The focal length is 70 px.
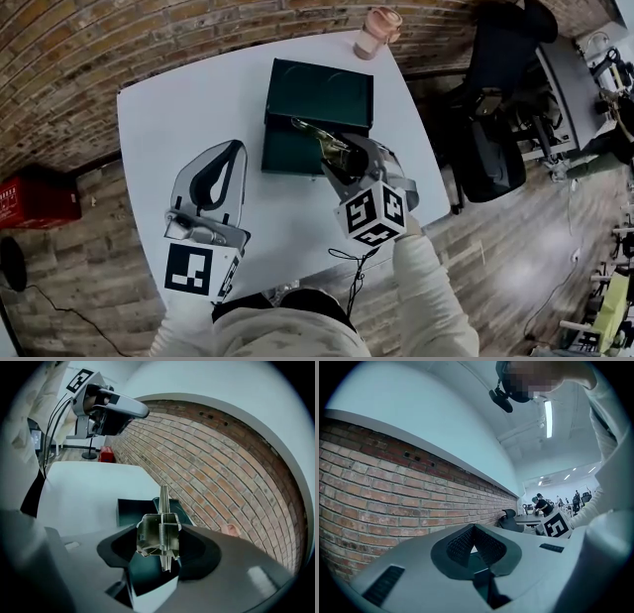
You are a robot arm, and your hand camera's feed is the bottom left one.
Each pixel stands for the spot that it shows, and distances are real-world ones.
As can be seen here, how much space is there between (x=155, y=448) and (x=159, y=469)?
21.2 cm

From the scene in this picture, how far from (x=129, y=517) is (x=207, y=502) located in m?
0.473

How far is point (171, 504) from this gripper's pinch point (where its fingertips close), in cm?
21.6

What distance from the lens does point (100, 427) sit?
132 mm

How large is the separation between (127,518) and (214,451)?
59.4 cm

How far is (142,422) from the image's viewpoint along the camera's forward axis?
0.748 metres

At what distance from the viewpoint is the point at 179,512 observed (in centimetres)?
29.5

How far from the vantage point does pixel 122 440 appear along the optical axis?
1052 millimetres

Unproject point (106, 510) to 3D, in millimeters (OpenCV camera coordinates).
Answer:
(-176, 80, 221)

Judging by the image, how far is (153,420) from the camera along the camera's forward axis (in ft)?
2.124

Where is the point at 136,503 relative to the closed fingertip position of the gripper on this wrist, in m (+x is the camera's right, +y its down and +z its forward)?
(-0.064, 0.003, 0.139)

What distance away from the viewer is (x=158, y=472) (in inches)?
26.24

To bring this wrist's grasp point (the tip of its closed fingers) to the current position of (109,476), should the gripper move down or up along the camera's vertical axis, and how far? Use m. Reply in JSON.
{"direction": "up", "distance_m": 0.108}

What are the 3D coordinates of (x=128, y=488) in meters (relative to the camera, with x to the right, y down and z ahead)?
(-0.146, 0.006, 0.366)

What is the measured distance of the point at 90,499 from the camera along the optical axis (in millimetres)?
212

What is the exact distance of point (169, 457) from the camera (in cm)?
58.7

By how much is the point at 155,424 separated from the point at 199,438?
0.486 m

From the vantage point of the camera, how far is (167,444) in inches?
22.90

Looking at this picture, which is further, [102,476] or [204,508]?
[204,508]

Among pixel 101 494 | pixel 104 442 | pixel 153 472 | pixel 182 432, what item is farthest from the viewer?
pixel 104 442

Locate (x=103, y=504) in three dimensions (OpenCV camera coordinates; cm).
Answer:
(-19.4, 6.1, 23.2)

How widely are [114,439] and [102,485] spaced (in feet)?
5.275

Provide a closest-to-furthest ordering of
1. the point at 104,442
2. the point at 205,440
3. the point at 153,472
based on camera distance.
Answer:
1. the point at 205,440
2. the point at 153,472
3. the point at 104,442

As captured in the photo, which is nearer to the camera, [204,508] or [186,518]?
[186,518]

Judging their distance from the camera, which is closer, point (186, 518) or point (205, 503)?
point (186, 518)

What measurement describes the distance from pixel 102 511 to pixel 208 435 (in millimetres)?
696

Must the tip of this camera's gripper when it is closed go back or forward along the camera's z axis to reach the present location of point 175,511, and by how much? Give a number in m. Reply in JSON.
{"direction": "forward", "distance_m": 0.183}
